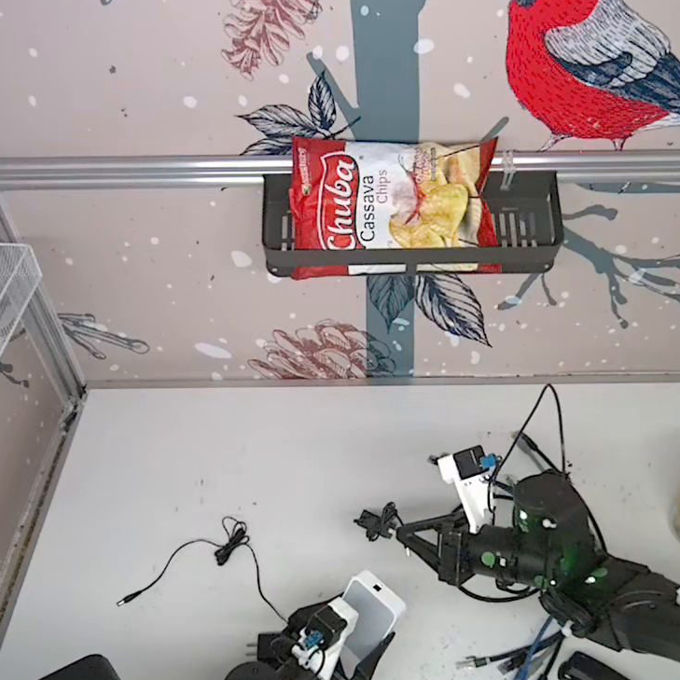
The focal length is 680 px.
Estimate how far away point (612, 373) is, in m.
1.294
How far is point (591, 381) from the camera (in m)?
1.281
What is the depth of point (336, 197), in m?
0.912
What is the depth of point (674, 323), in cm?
121.3
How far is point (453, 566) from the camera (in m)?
0.728
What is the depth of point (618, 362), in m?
1.273
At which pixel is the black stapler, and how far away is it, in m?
(583, 672), 0.856 m
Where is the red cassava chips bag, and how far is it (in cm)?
(346, 193), 90.6 cm
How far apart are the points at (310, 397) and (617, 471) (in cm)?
55.5
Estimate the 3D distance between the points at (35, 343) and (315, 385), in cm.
49.8
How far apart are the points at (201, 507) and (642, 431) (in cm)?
76.3
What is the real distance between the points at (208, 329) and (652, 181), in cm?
76.1
